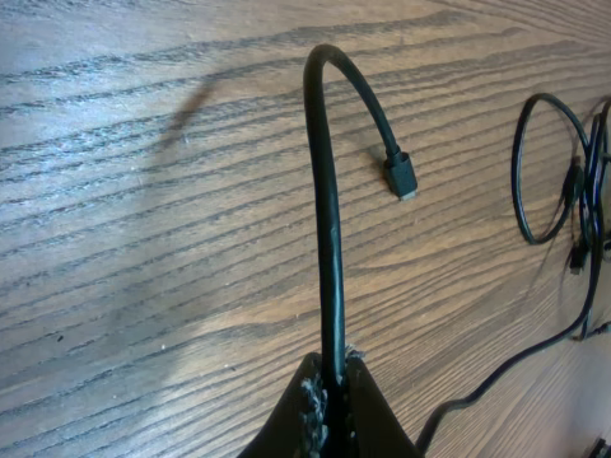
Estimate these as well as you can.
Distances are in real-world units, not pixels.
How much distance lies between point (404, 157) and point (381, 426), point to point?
15.0 centimeters.
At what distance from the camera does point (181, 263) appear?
14.1 centimeters.
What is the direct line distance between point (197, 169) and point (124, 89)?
3.1 centimeters.
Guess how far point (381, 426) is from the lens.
6.3 centimeters.
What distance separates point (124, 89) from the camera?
12.4 centimeters.
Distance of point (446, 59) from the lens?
21.3 centimeters.
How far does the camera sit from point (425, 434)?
24.9 centimeters.
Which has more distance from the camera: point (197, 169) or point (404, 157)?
Point (404, 157).
